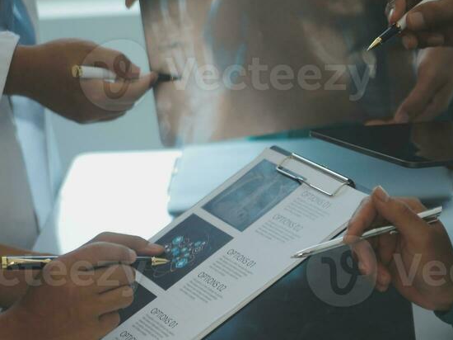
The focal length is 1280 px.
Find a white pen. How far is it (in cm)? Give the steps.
Position in the image: (366, 235)
Edges: (293, 257), (441, 210)
Size in pixels = √((441 - 293)² + (257 - 210)²) = 155 px
Real size ≈ 16.0 cm
Depth = focal length × real size / size in pixels = 1280 × 16.0 / 155 = 132.1 cm
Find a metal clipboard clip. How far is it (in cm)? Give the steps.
Position in the image: (315, 167)
Edges: (279, 162), (354, 186)
Size in pixels = √((354 - 279)² + (186 - 162)²) = 79 px
Real size ≈ 8.8 cm
Depth = focal length × real size / size in pixels = 1280 × 8.8 / 79 = 142.6 cm
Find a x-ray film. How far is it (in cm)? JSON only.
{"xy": [270, 22], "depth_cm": 166.7}
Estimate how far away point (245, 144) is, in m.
1.773
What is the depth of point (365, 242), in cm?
132.3
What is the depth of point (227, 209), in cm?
144.4
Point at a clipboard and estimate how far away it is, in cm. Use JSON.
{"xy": [221, 262], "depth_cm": 137.3}
